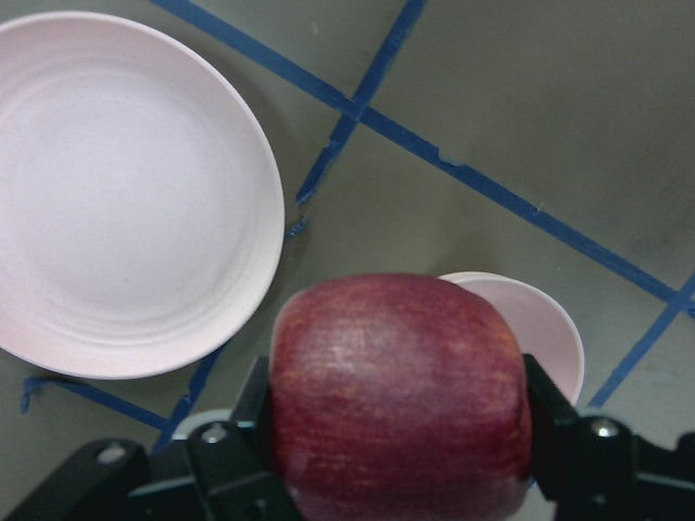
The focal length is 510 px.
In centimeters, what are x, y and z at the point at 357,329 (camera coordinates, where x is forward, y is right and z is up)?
(12.9, 0.0, -1.8)

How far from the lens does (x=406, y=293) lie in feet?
0.455

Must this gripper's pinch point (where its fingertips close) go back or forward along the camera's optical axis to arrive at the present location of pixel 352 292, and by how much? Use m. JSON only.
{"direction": "back", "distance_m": 0.019}

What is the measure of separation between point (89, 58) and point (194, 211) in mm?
96

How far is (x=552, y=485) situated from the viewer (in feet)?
0.398

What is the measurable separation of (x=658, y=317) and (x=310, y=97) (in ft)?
0.873

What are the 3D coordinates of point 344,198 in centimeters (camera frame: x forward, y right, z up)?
(30.4, -0.7, 3.6)

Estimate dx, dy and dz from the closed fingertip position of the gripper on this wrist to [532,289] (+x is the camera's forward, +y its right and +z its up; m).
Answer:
(0.114, 0.083, 0.022)

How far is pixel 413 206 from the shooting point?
30.7cm

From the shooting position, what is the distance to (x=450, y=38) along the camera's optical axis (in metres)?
0.281

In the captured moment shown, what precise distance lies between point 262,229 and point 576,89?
0.197m

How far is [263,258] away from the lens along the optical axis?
0.952ft

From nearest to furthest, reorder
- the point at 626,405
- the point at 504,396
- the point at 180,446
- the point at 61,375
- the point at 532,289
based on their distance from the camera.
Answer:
1. the point at 180,446
2. the point at 504,396
3. the point at 532,289
4. the point at 61,375
5. the point at 626,405

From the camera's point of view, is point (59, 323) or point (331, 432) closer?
point (331, 432)

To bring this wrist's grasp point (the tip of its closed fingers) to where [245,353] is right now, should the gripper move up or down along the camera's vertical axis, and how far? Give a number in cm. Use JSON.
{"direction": "down", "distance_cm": 2.3}

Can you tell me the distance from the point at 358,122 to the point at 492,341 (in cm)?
19.0

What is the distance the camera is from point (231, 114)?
10.55 inches

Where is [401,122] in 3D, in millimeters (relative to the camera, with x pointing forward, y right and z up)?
(293, 26, 79)

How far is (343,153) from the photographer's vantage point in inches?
11.68

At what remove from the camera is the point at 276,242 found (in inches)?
11.10

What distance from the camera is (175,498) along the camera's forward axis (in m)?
0.098

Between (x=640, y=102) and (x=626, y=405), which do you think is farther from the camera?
(x=626, y=405)

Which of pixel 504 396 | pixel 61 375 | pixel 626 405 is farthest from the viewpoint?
pixel 626 405

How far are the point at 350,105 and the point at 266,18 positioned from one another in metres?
0.064

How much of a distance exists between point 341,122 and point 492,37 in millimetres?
96

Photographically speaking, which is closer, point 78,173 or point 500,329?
point 500,329

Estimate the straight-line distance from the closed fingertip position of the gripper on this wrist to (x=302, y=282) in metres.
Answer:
0.167
